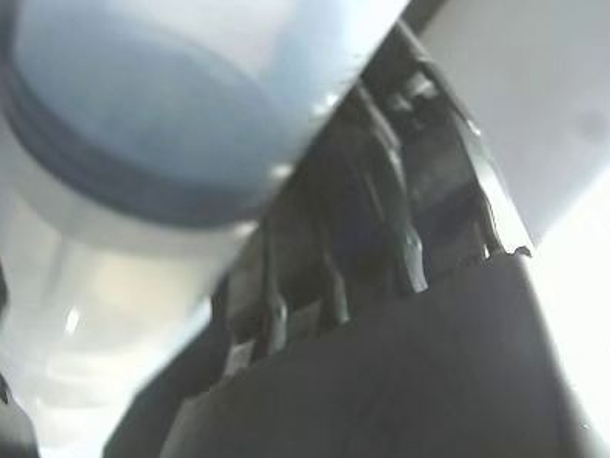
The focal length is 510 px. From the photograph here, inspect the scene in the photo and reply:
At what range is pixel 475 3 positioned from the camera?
1.723 feet

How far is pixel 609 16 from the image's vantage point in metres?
0.492

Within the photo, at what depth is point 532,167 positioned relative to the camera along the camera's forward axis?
58.1cm

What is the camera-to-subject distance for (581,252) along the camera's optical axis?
619 millimetres

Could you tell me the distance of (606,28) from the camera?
497 millimetres

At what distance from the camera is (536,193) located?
0.594m

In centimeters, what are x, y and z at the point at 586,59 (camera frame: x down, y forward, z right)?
(-16.9, 51.6, 28.0)

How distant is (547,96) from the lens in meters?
0.542

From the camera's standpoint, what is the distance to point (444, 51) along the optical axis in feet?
1.824

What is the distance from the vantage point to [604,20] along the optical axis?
0.494 metres
